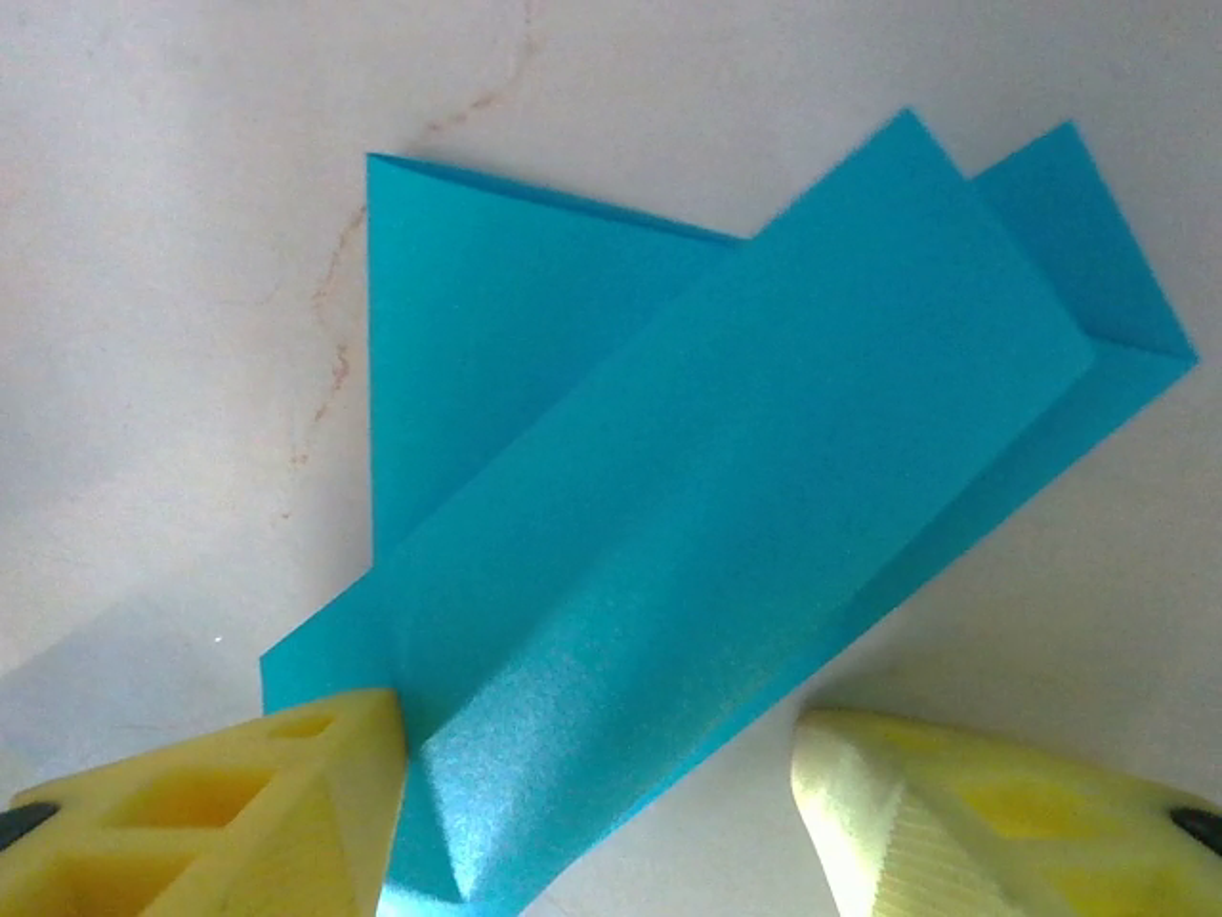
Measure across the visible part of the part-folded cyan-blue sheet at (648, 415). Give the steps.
Actual span ~ 6.3 cm
Opposite edges: (447, 167), (837, 650)
Span in pixels = sqrt((837 - 447)**2 + (650 - 167)**2) = 621 px
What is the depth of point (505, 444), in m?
0.08
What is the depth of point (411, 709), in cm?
9.0
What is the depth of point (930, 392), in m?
0.06
